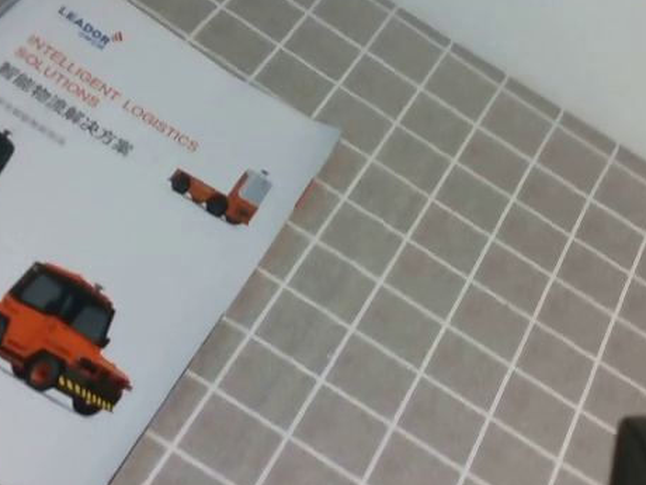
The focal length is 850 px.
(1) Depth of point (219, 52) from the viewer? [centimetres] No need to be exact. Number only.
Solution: 57
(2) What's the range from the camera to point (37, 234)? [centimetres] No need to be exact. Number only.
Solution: 47
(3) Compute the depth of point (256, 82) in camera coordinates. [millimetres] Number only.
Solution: 571
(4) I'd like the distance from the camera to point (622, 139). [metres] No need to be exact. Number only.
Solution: 0.64
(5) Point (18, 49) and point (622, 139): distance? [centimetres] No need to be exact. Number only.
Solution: 43
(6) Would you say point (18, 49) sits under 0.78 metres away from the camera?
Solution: yes
